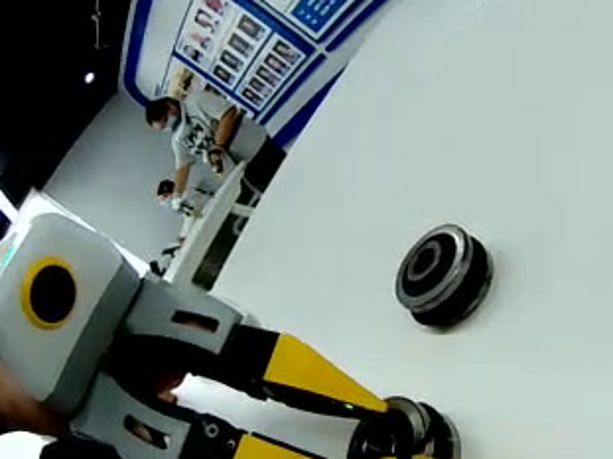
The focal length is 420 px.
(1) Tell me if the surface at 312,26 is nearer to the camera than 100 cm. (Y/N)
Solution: N.
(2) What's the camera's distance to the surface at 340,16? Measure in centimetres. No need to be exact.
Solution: 252 cm.
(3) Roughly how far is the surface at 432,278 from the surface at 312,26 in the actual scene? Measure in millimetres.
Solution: 2918 mm.
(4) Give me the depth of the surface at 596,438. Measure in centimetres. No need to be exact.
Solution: 8 cm.
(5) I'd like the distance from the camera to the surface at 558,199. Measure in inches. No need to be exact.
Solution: 6 in.
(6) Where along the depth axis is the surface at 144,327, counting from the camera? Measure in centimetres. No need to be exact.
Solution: 17 cm.
